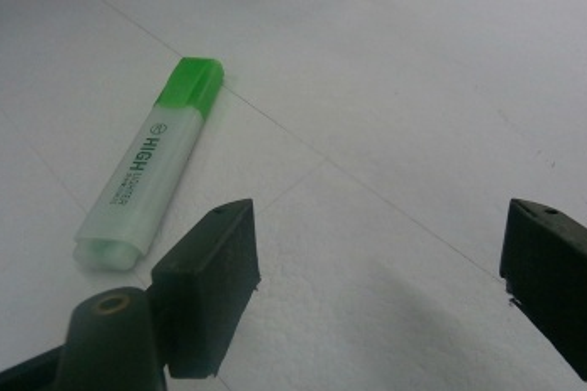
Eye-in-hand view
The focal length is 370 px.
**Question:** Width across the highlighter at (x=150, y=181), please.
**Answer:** About 2.4 cm.

